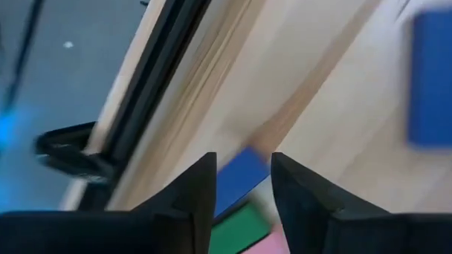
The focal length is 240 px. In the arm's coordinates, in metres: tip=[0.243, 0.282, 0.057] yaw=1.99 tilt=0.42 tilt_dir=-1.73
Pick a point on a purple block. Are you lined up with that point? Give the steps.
Purple block: pixel (241, 179)
Where the gripper would land: (273, 136)
Error right in the picture ≈ -0.019 m
Error up in the picture ≈ -0.031 m
Picture right, in the arm's axes = (cos(yaw), sin(yaw)) = (cos(1.99), sin(1.99)) = (-0.407, 0.913)
Picture up, in the arm's axes = (-sin(yaw), cos(yaw)) = (-0.913, -0.407)
Move = error right · picture right + error up · picture up = -0.019 · (-0.407, 0.913) + (-0.031) · (-0.913, -0.407) = (0.036, -0.005) m
New position = tip + move = (0.243, 0.282) + (0.036, -0.005) = (0.279, 0.277) m
Length of the move = √(0.036² + (-0.005)²) = 0.036 m
Lined up (within 0.02 m)? 0.036 ≥ 0.02, so no
